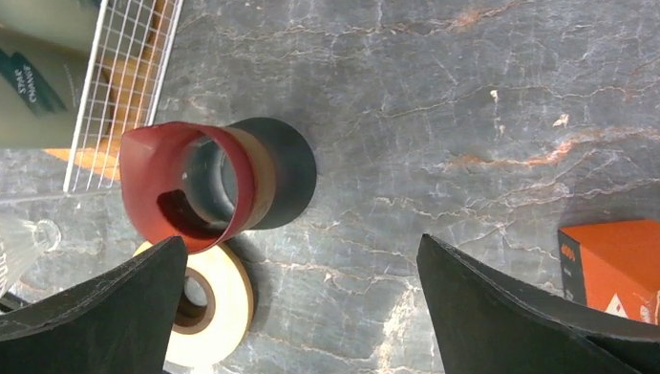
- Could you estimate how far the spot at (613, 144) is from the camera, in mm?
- 288 mm.
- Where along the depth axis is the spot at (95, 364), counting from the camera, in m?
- 0.082 m.
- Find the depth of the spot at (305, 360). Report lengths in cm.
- 35.1 cm.
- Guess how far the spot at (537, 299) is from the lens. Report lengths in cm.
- 8.9 cm.
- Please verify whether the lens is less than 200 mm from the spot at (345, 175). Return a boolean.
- False
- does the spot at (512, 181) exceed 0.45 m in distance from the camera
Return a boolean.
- False
